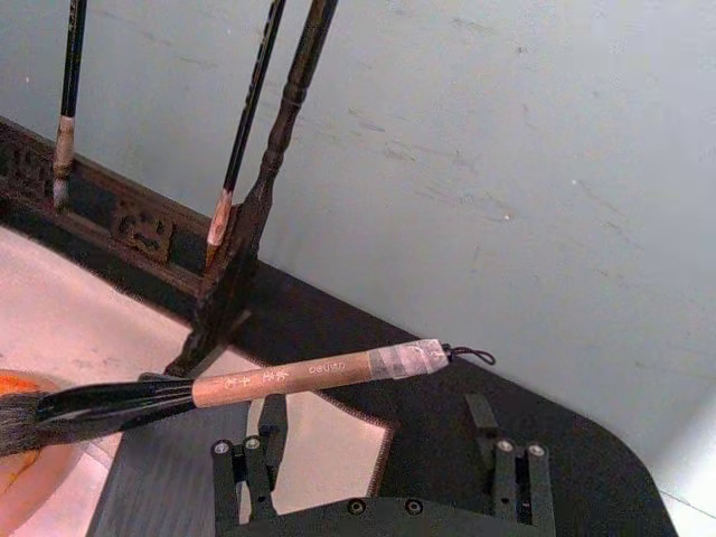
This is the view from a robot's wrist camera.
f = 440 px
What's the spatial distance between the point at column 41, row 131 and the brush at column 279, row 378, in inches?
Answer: 20.2 in
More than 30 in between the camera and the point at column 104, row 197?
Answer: no
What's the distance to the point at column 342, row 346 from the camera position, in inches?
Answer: 16.2 in
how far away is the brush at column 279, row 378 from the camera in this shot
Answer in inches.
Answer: 7.7 in
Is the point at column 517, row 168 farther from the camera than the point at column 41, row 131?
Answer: no
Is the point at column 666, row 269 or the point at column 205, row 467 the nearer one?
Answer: the point at column 205, row 467
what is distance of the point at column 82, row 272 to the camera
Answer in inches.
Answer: 14.2 in
